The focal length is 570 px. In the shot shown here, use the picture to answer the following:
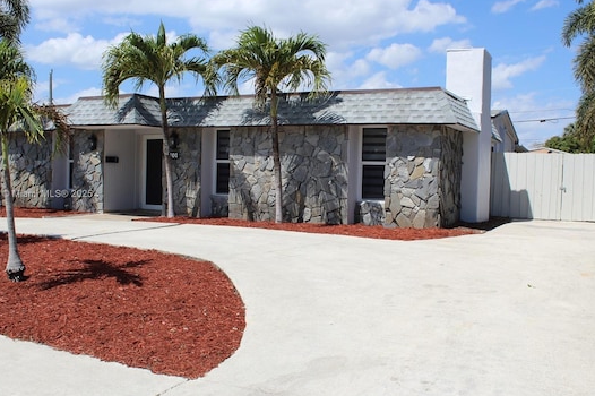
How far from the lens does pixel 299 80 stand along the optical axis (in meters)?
13.1

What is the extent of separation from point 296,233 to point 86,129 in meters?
8.08

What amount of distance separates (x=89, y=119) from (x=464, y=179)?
10353 millimetres

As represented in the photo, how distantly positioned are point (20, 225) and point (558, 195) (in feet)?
45.6

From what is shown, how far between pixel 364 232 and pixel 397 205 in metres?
1.48

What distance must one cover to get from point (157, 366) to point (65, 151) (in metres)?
14.8

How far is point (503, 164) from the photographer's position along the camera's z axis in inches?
659

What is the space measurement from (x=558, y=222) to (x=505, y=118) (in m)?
7.75

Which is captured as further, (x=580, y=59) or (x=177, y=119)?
(x=580, y=59)

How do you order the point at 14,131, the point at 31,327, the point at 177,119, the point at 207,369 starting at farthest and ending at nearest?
the point at 14,131, the point at 177,119, the point at 31,327, the point at 207,369

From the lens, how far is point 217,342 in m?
5.31

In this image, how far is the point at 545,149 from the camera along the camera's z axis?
1418 inches

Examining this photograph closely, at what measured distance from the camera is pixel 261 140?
14421mm

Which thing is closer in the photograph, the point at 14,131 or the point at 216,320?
the point at 216,320

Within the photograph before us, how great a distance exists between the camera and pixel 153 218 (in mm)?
14651

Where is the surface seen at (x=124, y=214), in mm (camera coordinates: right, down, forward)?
(-4906, 465, 16334)

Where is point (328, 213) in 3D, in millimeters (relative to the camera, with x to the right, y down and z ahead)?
(749, 365, 13661)

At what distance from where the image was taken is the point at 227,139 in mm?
15567

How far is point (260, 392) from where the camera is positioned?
13.5 ft

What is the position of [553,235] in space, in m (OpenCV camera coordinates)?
(5.48, 0.81, 12.07)

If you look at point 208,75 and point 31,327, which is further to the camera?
point 208,75

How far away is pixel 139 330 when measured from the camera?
221 inches

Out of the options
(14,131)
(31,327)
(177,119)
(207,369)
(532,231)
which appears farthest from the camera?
(14,131)
